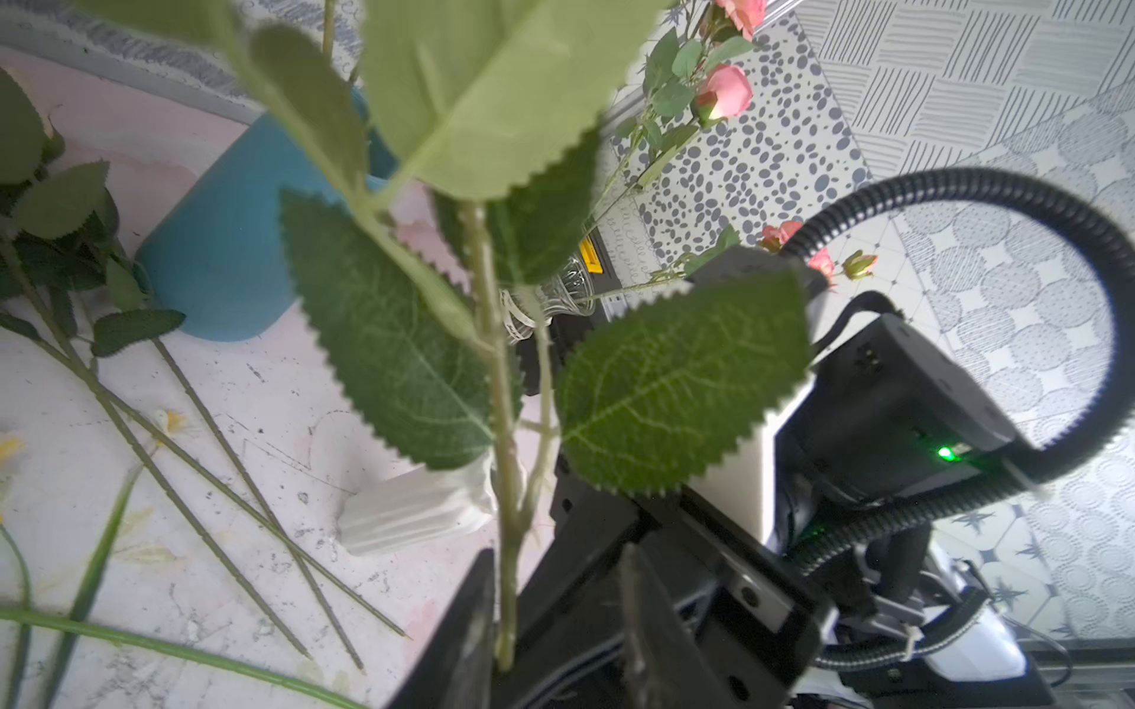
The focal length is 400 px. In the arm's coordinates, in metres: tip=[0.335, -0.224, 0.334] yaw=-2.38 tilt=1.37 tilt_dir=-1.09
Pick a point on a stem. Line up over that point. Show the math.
Stem: at (506, 583)
Spot straight below the gripper: (120, 673)
Error right in the image ≈ -0.004 m
Error up in the image ≈ -0.001 m
Image right, in the arm's axes = (cos(yaw), sin(yaw)) = (cos(-2.38), sin(-2.38)) = (-0.724, -0.690)
Image up, in the arm's axes = (-sin(yaw), cos(yaw)) = (0.690, -0.724)
Move = error right × image right + error up × image up = -0.004 × (-0.724, -0.690) + (-0.001) × (0.690, -0.724) = (0.002, 0.003) m
Goal = tip + move = (0.335, -0.224) + (0.002, 0.003) = (0.337, -0.221) m
Length of the move = √(0.002² + 0.003²) = 0.004 m
Already lined up (within 0.02 m)? 0.004 < 0.02, so yes
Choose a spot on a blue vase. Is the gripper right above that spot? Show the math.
Blue vase: at (234, 246)
Spot straight below the gripper: (120, 673)
Error right in the image ≈ -0.090 m (measured parallel to the ground, though from here the point appears right of the landing spot)
Error up in the image ≈ 0.191 m
Image right, in the arm's axes = (cos(yaw), sin(yaw)) = (cos(-2.38), sin(-2.38)) = (-0.724, -0.690)
Image up, in the arm's axes = (-sin(yaw), cos(yaw)) = (0.690, -0.724)
Move = error right × image right + error up × image up = -0.090 × (-0.724, -0.690) + 0.191 × (0.690, -0.724) = (0.197, -0.076) m
Goal = tip + move = (0.335, -0.224) + (0.197, -0.076) = (0.532, -0.300) m
Length of the move = √(0.197² + (-0.076)²) = 0.211 m
Lined up (within 0.02 m)? 0.211 ≥ 0.02, so no
